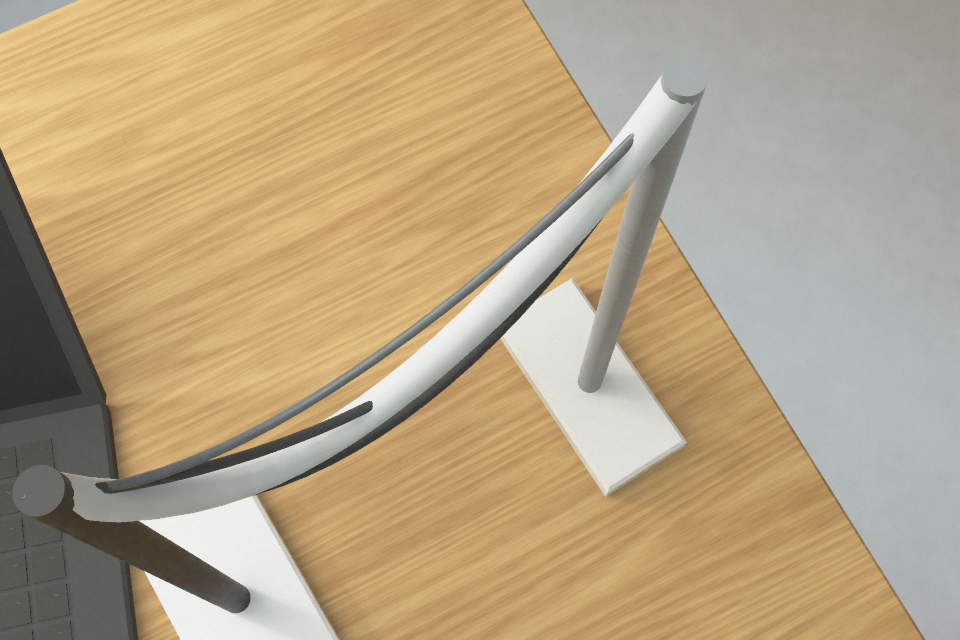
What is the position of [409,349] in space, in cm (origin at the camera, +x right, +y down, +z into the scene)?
(-3.9, 1.6, 66.2)

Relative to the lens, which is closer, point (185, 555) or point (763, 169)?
point (185, 555)

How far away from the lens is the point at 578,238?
394 mm

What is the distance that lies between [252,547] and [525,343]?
0.581ft

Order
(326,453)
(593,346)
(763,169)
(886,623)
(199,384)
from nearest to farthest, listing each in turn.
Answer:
(326,453)
(593,346)
(886,623)
(199,384)
(763,169)

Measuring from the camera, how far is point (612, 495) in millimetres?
636

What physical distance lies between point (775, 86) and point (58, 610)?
1253mm

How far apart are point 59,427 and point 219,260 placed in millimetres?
125

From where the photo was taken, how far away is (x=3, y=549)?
61.4 centimetres

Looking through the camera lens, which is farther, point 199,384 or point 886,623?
point 199,384

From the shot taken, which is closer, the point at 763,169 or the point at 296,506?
the point at 296,506

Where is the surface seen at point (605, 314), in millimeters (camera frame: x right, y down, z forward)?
(54, -2, 523)

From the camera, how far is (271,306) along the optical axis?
0.670 metres

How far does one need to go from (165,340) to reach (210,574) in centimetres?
18.8

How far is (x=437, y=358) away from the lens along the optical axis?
43.5 cm

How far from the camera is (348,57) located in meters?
0.721

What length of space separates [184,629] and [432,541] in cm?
13.1

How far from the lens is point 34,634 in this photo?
60.1 cm

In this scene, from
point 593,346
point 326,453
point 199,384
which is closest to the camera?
point 326,453

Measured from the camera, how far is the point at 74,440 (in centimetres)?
63.3

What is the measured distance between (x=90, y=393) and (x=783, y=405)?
1009 mm

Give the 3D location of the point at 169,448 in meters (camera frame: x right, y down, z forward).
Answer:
(-0.166, 0.069, 0.644)

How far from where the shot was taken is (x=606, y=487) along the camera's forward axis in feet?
2.045
